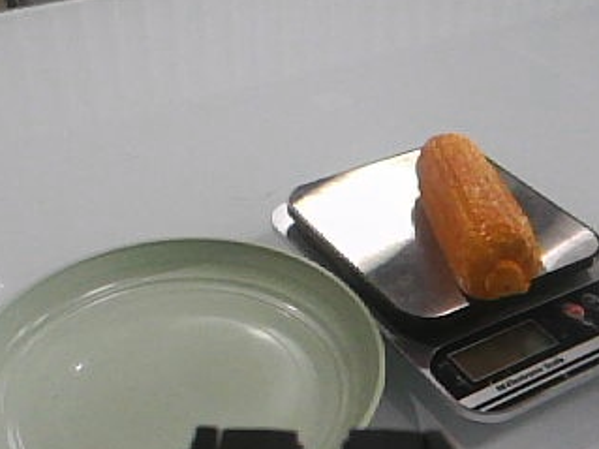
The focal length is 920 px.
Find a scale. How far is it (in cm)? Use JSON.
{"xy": [496, 357], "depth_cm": 44.9}
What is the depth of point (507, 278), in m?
0.439
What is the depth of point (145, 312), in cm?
49.4
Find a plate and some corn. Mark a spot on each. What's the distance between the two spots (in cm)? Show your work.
Plate: at (151, 340), depth ≈ 47.7 cm
Corn: at (483, 232), depth ≈ 44.3 cm
Difference in the image plane ≈ 17.5 cm
Depth difference = 47.7 - 44.3 = 3.4 cm
Total distance = sqrt(difference in the image plane^2 + depth difference^2) = sqrt(17.5^2 + 3.4^2) = 17.8 cm
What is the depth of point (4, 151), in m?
0.650
